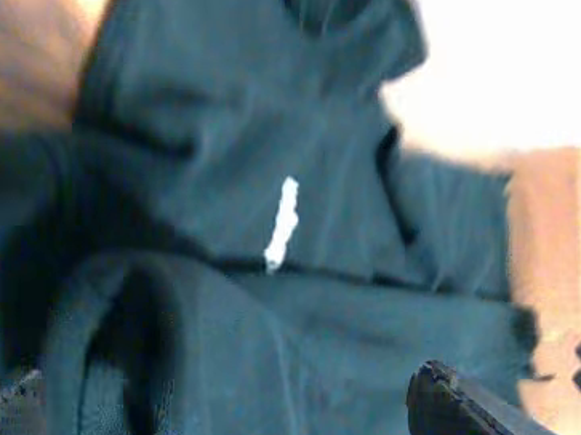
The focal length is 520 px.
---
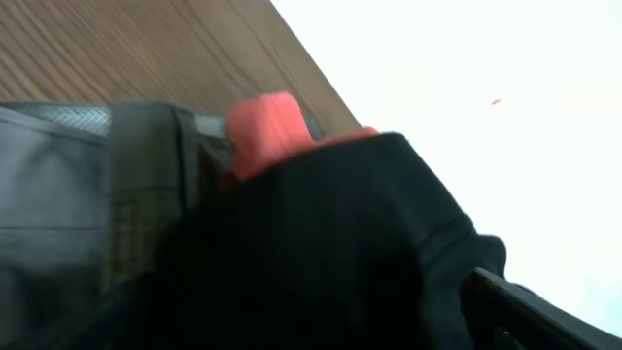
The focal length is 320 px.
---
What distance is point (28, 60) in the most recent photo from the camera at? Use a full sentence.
Point (28, 60) in the most recent photo lies at roughly 21.6cm from the camera.
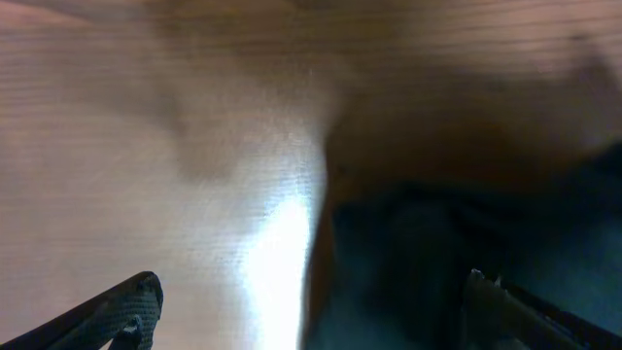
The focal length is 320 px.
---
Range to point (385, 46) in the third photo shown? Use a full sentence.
The z-distance from the camera to point (385, 46) in the third photo shown is 13.2cm.
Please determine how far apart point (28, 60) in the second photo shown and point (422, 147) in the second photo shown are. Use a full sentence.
The Euclidean distance from point (28, 60) in the second photo shown to point (422, 147) in the second photo shown measures 40.3cm.
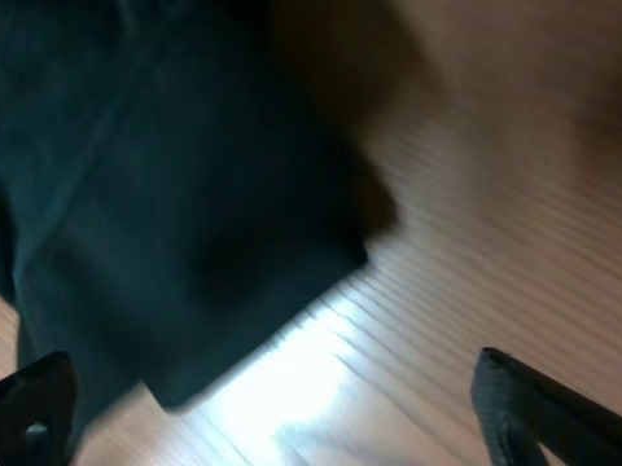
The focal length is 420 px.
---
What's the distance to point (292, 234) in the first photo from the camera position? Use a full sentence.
Point (292, 234) in the first photo sits 27.6cm from the camera.
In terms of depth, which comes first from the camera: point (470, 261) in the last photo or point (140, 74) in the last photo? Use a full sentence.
Between point (140, 74) in the last photo and point (470, 261) in the last photo, the nearer to the camera turns out to be point (140, 74) in the last photo.
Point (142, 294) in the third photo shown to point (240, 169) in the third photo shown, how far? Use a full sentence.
Point (142, 294) in the third photo shown and point (240, 169) in the third photo shown are 7.0cm apart.
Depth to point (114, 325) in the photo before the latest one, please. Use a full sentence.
The distance between the lens and point (114, 325) in the photo before the latest one is 7.3cm.
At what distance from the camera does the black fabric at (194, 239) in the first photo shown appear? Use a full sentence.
The distance between the lens and the black fabric at (194, 239) in the first photo shown is 21.9cm.
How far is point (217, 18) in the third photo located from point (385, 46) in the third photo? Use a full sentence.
The actual distance between point (217, 18) in the third photo and point (385, 46) in the third photo is close to 6.9cm.
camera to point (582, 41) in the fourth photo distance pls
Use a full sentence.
The camera sees point (582, 41) in the fourth photo at a depth of 13.9cm.
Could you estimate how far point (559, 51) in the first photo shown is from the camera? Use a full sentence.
The distance between the camera and point (559, 51) in the first photo shown comes out to 65.2cm.
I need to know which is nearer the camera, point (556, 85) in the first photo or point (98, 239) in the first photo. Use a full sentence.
Between point (98, 239) in the first photo and point (556, 85) in the first photo, the nearer to the camera turns out to be point (98, 239) in the first photo.
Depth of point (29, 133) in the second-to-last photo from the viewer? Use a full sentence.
The z-distance from the camera to point (29, 133) in the second-to-last photo is 13.3cm.
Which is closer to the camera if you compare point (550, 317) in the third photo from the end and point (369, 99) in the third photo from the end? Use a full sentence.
Depth-wise, of point (550, 317) in the third photo from the end and point (369, 99) in the third photo from the end, the nearer is point (550, 317) in the third photo from the end.
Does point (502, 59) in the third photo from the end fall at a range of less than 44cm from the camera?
Yes.
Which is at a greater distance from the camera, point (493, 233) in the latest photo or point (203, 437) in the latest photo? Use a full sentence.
Out of point (493, 233) in the latest photo and point (203, 437) in the latest photo, the one further from the camera is point (203, 437) in the latest photo.
